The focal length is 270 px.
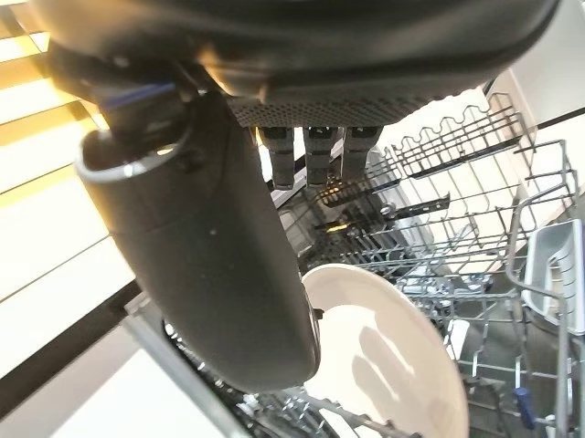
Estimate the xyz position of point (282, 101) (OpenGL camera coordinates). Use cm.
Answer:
(-0.1, 2.8, -6.1)

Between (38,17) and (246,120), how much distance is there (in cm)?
4.3

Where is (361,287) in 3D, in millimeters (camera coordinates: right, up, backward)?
(69, -58, -264)

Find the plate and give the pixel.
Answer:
[385, 356]

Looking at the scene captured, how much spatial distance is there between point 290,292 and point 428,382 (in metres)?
0.210

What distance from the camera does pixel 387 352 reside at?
0.261 meters

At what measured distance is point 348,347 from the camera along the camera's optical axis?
293 mm

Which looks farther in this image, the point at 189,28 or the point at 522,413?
the point at 522,413

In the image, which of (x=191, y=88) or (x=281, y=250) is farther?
(x=281, y=250)

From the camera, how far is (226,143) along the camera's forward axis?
52 millimetres

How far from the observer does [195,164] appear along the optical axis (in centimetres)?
4.9

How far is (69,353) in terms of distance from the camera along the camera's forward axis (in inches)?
9.18

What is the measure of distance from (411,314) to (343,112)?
0.697 feet

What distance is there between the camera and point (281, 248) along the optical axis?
75 millimetres

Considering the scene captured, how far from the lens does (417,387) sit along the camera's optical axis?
23.1 cm

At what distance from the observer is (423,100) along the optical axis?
0.220ft

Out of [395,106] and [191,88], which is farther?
[395,106]

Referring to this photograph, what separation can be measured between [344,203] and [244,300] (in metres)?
0.574
